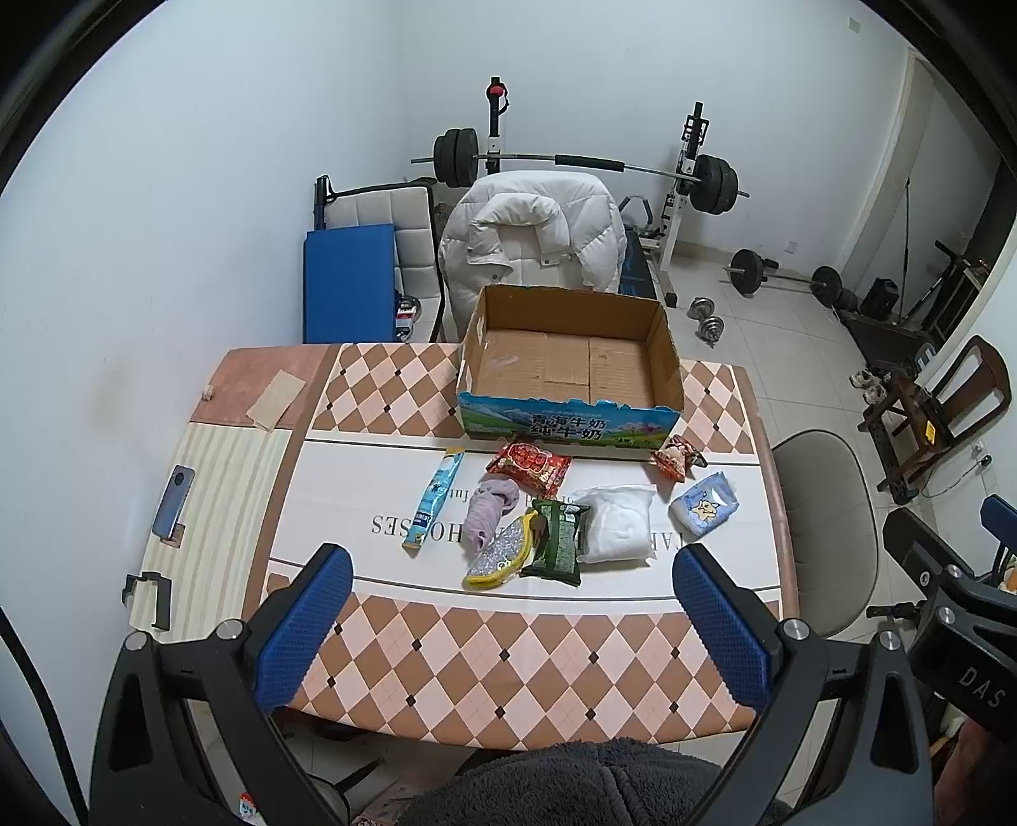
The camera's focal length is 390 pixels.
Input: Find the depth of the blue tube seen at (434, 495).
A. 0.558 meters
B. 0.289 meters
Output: A
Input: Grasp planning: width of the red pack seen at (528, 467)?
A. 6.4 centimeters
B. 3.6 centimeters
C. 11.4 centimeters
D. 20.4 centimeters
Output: A
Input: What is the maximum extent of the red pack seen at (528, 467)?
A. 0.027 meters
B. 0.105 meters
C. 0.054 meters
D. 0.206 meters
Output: B
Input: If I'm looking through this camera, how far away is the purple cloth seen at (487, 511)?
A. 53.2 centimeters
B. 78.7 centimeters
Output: A
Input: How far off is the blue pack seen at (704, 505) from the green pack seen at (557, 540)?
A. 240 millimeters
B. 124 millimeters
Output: A
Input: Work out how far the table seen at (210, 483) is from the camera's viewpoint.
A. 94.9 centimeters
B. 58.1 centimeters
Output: B
